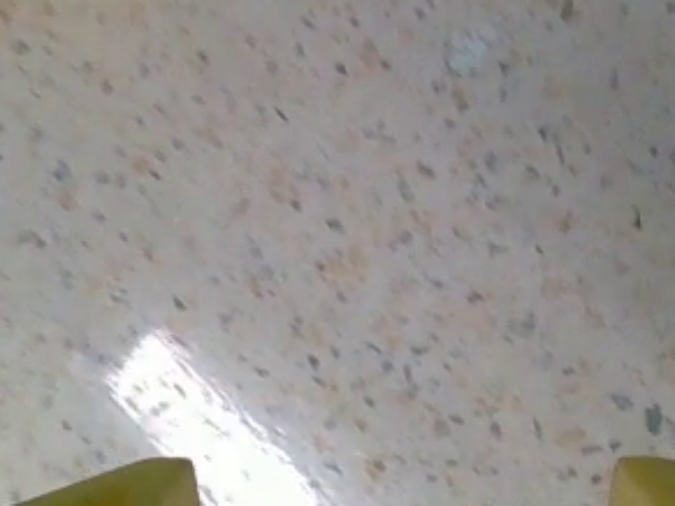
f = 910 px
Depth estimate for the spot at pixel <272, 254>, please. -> ~18.0 cm.
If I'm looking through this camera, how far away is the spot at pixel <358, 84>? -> ~17.2 cm.
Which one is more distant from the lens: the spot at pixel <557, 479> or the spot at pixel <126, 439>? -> The spot at pixel <126, 439>.
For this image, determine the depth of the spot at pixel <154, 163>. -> ~18.9 cm.
